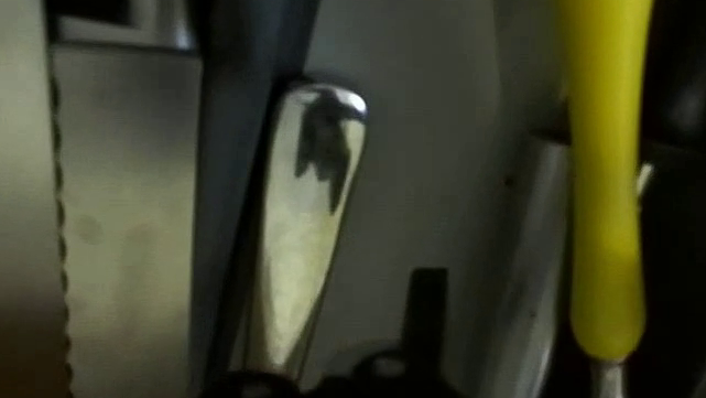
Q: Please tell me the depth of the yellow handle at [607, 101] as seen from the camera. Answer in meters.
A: 0.144 metres
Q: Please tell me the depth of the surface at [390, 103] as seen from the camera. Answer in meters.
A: 0.171 metres
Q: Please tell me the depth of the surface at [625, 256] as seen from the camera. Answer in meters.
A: 0.155 metres
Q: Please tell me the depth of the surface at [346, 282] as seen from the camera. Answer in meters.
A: 0.192 metres
